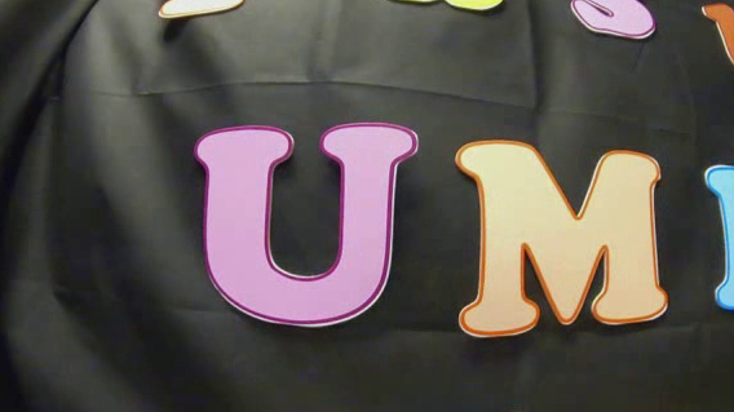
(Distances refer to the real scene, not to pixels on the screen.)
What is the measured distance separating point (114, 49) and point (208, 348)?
64.8 cm

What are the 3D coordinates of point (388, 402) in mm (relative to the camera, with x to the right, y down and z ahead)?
(25, 302, 504)

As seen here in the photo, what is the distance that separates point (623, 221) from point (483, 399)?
348 millimetres

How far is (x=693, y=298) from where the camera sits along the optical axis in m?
0.47

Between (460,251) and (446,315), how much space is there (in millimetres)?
98

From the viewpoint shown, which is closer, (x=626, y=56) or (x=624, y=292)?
(x=624, y=292)

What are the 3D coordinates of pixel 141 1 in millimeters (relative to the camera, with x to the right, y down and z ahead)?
(-470, -490, 663)

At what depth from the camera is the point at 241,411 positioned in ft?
1.71

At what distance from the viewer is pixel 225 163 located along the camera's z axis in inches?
22.48

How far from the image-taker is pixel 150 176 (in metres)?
0.58

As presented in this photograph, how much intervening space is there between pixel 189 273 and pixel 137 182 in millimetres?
187

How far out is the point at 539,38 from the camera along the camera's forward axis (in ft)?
1.93

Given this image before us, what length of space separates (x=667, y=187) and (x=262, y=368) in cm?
67.1

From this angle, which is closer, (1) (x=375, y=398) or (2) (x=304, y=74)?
(1) (x=375, y=398)

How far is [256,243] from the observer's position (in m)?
0.55

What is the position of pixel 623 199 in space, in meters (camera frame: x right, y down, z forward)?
(0.364, -0.019, 0.509)

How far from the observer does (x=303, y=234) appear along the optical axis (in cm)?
54.6

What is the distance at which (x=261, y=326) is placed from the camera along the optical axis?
1.748 ft

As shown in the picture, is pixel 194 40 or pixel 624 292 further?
pixel 194 40

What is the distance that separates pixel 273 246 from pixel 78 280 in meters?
0.36

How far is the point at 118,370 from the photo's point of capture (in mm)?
527
